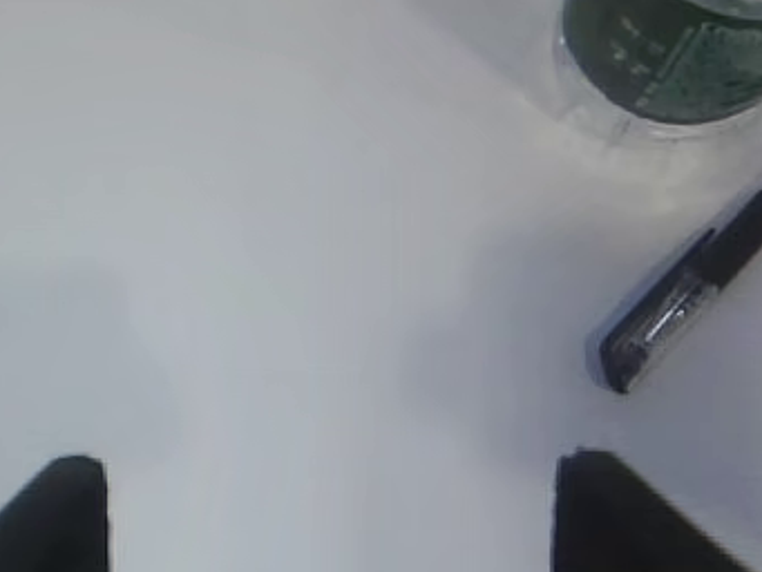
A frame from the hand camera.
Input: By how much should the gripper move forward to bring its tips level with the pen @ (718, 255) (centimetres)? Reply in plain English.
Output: Approx. 16.9 centimetres.
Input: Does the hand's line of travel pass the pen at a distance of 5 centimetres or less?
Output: nope
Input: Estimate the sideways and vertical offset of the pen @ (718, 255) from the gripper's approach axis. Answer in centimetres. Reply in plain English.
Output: The gripper should go 10.4 centimetres to the right and 3.5 centimetres down.
